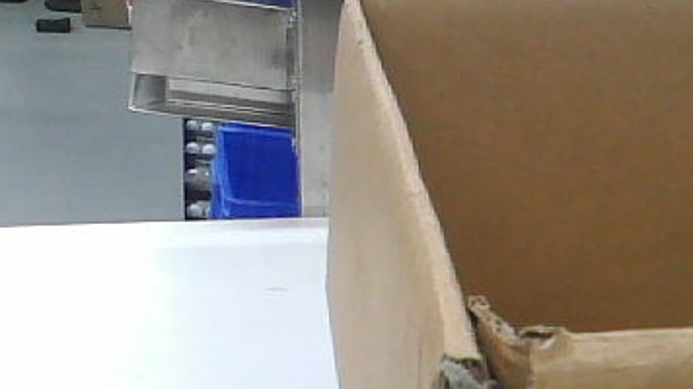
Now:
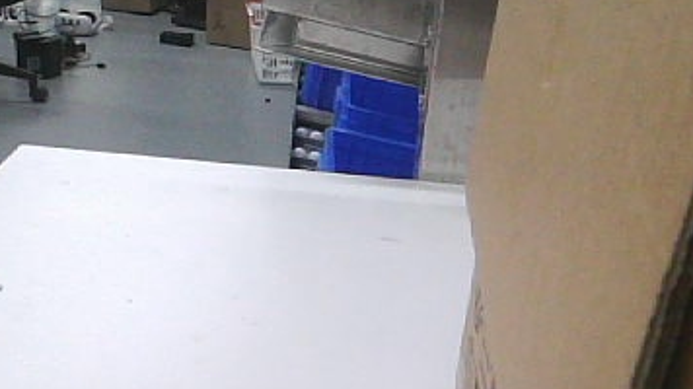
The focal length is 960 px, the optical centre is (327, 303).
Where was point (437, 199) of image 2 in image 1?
[317, 237]
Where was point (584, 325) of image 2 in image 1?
out of view
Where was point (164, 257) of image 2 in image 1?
[69, 340]
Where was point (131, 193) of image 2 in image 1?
[28, 270]
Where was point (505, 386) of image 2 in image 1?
out of view
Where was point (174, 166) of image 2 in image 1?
[66, 232]
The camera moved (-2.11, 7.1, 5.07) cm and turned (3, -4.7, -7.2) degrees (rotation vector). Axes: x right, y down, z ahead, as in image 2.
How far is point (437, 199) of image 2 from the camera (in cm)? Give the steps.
In image 1: (317, 237)
Lens distortion: small
Corrected for the turn = (317, 237) rotated by (-3, 4.7, 7.2) degrees = (401, 291)
Shift in y = 291 - 199 = 92 px
Pixels from centre = 291 - 303 = -12 px
Depth = (focal length · move down - pixels from centre · move ahead) / shift = (960 · 7.1 - (-12) · 5.07) / 92 = (6816 - (-60.84)) / 92 = 6876.84 / 92 = 74.7 cm
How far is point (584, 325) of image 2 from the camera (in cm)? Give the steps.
In image 1: out of view, so can't triangulate
Estimated depth ≈ 14.0 cm
